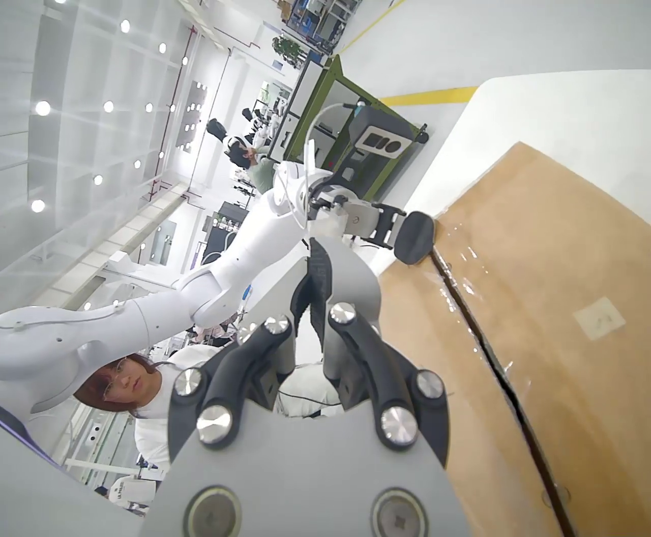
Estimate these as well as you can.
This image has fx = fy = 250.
How far away from the viewer does point (344, 260) sit? (Unit: cm) Just the number.
10.5
Distance from camera to point (345, 346): does it exceed 4 cm? Reply YES or NO.
YES
Depth of point (106, 245) from the viewer? (Unit: cm) Just the number.
493.2
What depth does the camera see point (511, 454) at? (Unit: cm) Just the number.
14.2
Which is farther from the spot the photo was taken from, point (278, 69) or point (498, 347)?
point (278, 69)
What's the as-the-crow-flies distance from point (374, 236) to point (106, 245)? (Unit: cm) Just the number.
641.9
In this picture, how far from the camera is point (374, 236)? (Unit: cm) Just the number.
29.6
What's the distance between point (345, 346) and point (498, 347)? (Unit: cm) Just the number.
15.6
